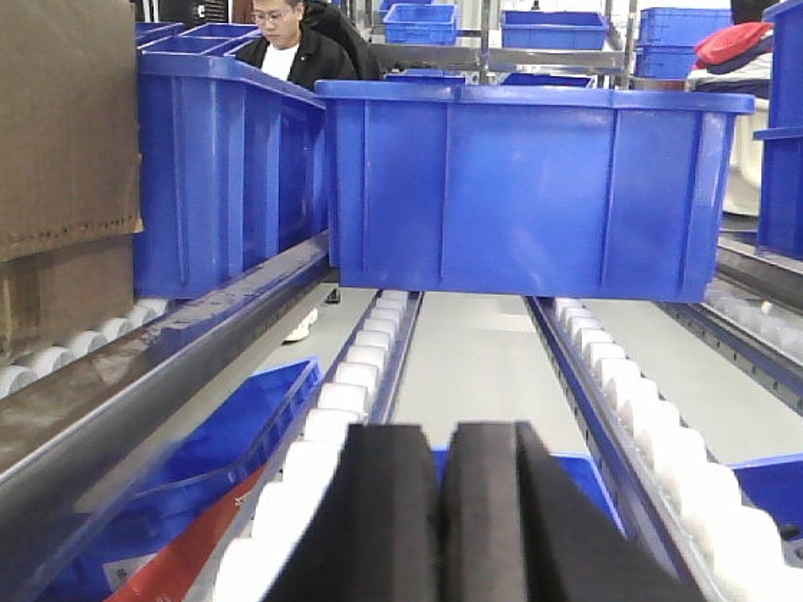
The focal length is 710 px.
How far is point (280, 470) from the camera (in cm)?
29.8
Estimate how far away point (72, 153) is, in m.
0.398
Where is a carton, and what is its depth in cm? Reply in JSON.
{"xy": [43, 145], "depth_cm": 36.5}
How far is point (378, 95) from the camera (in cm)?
56.4
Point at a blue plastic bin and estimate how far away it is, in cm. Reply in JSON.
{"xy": [532, 178], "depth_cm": 60.2}
